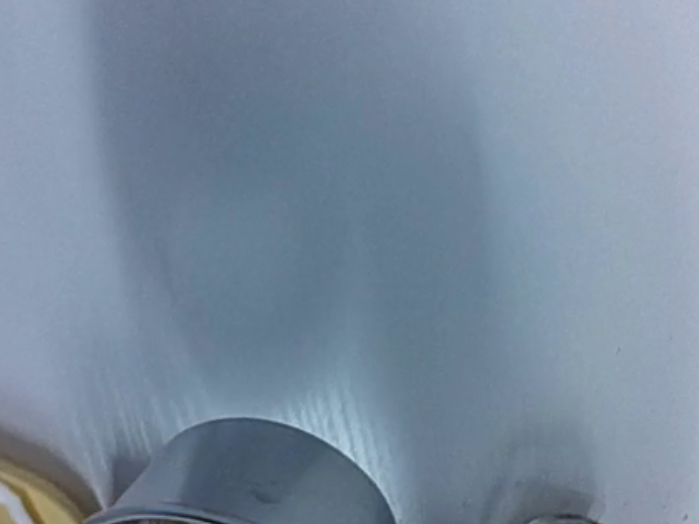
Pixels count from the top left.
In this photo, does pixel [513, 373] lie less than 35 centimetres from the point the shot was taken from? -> Yep
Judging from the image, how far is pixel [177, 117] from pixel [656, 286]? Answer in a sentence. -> It comes to 16.5 centimetres.
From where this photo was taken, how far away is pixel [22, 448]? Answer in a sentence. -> It's about 17.1 centimetres away.
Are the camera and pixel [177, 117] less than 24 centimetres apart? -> Yep
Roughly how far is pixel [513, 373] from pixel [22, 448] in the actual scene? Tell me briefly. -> Estimated: 17.0 centimetres.
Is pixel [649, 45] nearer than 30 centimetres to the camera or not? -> Yep
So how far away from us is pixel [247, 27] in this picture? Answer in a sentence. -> The depth is 15.9 centimetres.
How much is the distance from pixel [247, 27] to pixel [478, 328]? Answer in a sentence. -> It's about 11.6 centimetres.
